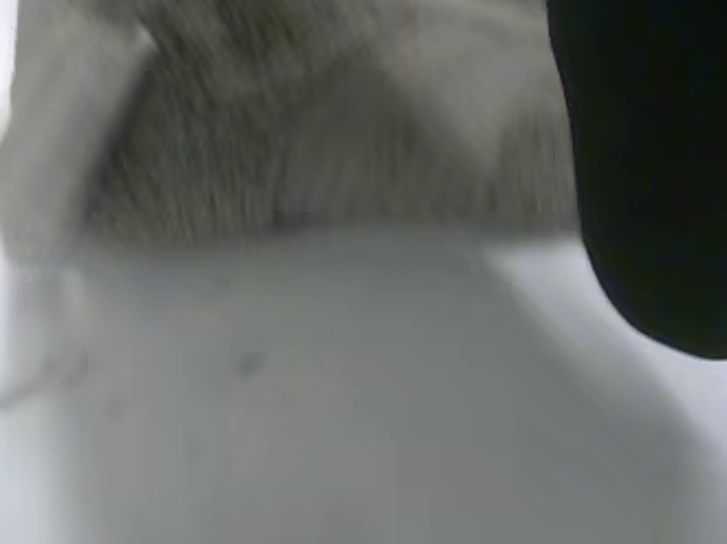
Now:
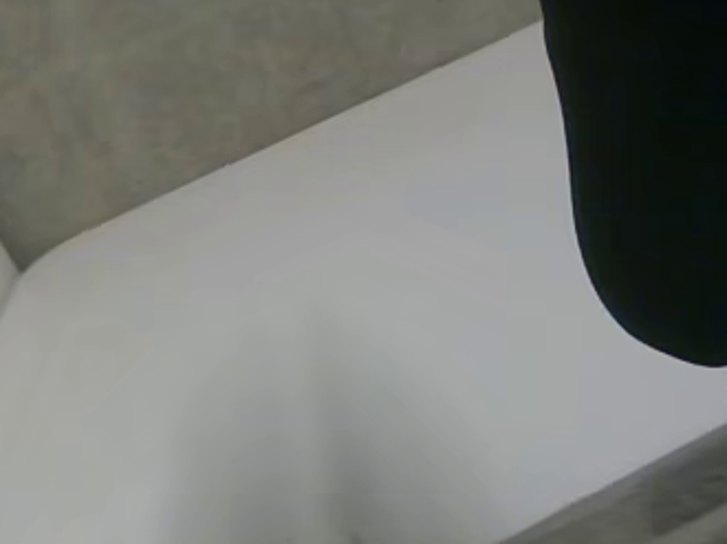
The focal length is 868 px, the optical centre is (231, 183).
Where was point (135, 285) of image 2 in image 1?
out of view
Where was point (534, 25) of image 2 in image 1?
out of view
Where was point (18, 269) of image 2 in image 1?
out of view
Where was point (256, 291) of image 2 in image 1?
out of view
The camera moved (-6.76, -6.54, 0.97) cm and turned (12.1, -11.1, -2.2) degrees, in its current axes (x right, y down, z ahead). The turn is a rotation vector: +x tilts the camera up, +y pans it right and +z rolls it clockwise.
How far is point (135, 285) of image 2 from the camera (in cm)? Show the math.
In image 1: out of view, so can't triangulate
Estimated depth ≈ 58.1 cm
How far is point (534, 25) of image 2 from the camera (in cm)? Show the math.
In image 1: out of view, so can't triangulate
Estimated depth ≈ 67.5 cm
